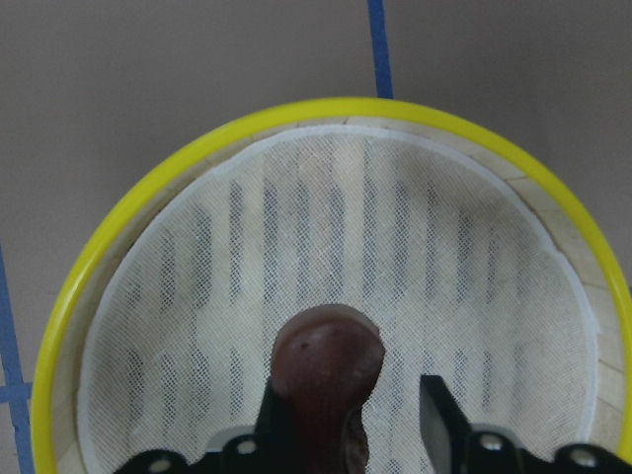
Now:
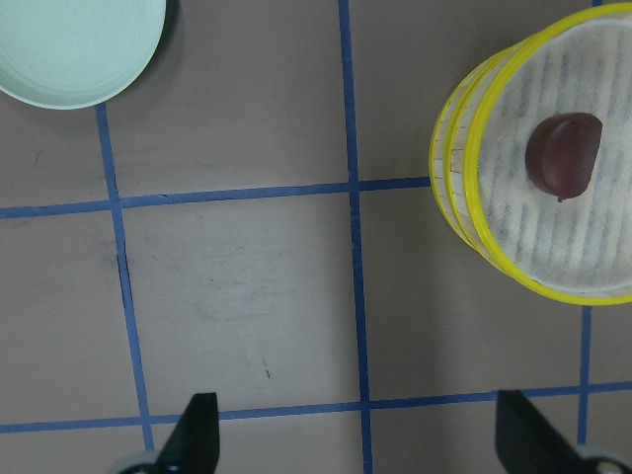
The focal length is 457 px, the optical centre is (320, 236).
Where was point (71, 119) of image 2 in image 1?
out of view
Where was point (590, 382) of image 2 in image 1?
out of view
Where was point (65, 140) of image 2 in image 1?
out of view
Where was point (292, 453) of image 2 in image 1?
out of view
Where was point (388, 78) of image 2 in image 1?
[55, 213]
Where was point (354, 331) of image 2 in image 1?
out of view
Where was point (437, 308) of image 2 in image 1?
out of view
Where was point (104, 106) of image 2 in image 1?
out of view
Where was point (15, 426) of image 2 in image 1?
out of view
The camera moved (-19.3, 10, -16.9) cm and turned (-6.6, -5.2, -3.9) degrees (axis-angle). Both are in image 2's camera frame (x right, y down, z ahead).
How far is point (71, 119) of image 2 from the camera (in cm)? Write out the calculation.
In image 1: out of view, so can't triangulate
Depth by eye ≈ 44.6 cm
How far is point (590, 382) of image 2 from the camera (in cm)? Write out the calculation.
In image 1: out of view, so can't triangulate
Depth by eye ≈ 49.9 cm
